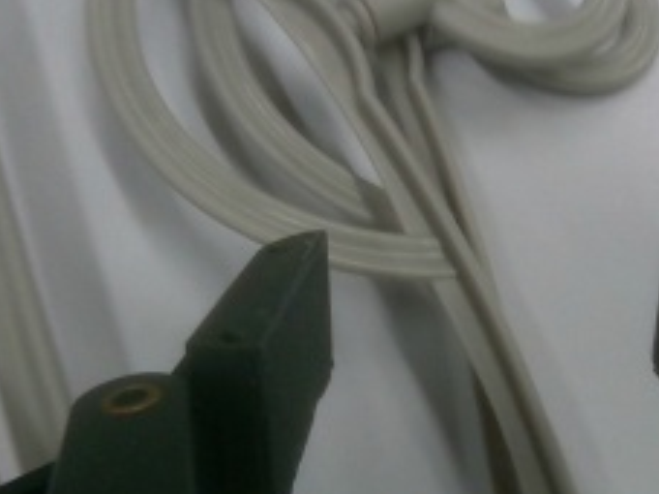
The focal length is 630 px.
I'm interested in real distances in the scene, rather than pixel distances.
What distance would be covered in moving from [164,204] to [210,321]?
0.271 feet

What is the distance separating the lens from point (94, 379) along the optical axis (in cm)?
13.7

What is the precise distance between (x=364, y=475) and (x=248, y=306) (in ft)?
0.225

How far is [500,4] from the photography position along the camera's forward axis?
16.7cm

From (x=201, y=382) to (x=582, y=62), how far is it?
0.143 metres

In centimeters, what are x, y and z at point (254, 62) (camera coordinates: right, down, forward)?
(-1.9, -4.7, 16.7)

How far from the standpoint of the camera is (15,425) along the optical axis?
5.28 inches

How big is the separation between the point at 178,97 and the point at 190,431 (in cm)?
11.6

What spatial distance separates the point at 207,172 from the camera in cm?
14.3

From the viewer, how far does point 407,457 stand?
0.132 meters

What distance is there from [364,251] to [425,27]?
67 mm

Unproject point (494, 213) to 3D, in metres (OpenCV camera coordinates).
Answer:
(0.041, -0.008, 0.153)

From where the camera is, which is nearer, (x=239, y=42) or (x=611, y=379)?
(x=611, y=379)

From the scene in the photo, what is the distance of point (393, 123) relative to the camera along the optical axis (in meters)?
0.153

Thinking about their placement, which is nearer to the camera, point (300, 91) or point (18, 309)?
point (18, 309)

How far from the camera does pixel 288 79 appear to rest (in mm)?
165

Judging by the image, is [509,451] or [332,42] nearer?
[509,451]

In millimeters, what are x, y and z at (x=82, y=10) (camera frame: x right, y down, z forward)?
(-61, -60, 171)

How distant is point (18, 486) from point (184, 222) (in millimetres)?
88

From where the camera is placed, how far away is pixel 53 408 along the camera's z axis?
0.135 m

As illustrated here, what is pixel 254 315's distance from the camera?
7.4 centimetres
